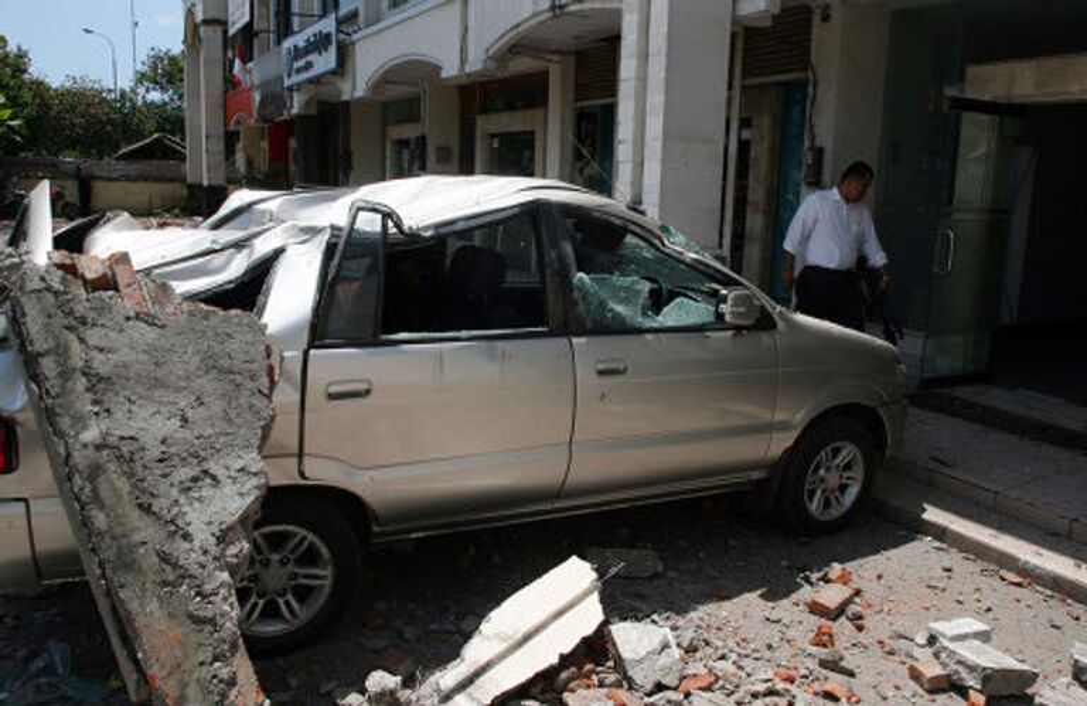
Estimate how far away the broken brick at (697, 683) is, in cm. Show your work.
Edge pixels: (678, 687), (717, 679)
Actual span: about 15.1 cm
Span in pixels = sqrt((717 - 678)^2 + (687 - 679)^2) = 40 px
Focal length: about 930 px
Distance from the camera = focal length * actual span / span in pixels = 930 * 15.1 / 40 = 351.1 cm
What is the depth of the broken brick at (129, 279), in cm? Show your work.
Edge pixels: (112, 253), (144, 312)
Actual span: about 23.3 cm
Span in pixels = sqrt((144 - 112)^2 + (312 - 253)^2) = 67 px
Distance from the camera = focal length * actual span / span in pixels = 930 * 23.3 / 67 = 323.4 cm
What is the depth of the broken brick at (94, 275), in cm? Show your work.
Edge pixels: (78, 273), (110, 273)
Actual span: about 10.9 cm
Span in pixels = 110 - 78 = 32 px
Distance from the camera = focal length * actual span / span in pixels = 930 * 10.9 / 32 = 316.8 cm
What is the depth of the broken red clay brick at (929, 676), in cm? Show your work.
Edge pixels: (909, 676), (950, 676)
Actual span: about 15.5 cm
Span in pixels = 950 - 909 = 41 px
Distance from the camera = focal length * actual span / span in pixels = 930 * 15.5 / 41 = 351.6 cm
